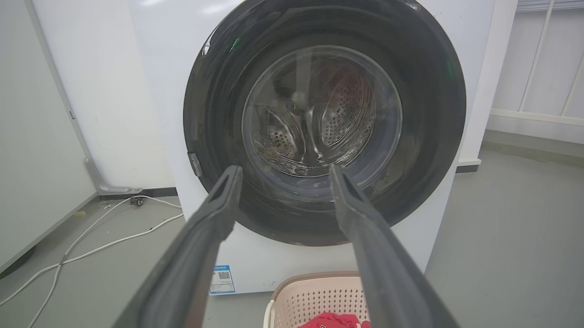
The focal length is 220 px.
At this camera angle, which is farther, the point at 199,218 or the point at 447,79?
the point at 447,79

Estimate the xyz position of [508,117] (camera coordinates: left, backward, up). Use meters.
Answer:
(-1.458, -1.436, 0.259)

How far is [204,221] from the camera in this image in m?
0.078

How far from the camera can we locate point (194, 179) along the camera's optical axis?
45.6cm

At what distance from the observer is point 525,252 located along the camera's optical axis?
695 mm

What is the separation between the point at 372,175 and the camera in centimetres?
47.8

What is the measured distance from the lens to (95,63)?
872 mm

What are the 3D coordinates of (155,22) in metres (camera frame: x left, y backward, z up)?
(0.214, -0.350, 0.215)

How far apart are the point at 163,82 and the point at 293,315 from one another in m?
0.575

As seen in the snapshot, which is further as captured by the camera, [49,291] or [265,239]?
[49,291]

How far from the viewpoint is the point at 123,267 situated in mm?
753

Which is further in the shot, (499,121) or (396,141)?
(499,121)

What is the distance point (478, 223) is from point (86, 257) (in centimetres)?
149.2

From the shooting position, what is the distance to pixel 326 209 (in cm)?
48.2

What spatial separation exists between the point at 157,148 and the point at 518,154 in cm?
203.3

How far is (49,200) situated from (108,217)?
23.3 centimetres

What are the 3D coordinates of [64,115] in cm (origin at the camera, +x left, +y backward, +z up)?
(97.0, -92.2, 17.5)

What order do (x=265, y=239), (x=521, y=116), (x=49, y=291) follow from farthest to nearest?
(x=521, y=116) → (x=49, y=291) → (x=265, y=239)

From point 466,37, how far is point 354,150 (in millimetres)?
284

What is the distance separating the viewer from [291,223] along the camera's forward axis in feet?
1.565

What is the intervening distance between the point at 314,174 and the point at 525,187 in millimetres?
1175

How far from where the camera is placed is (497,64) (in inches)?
37.92

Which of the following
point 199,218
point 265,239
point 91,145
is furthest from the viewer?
point 91,145
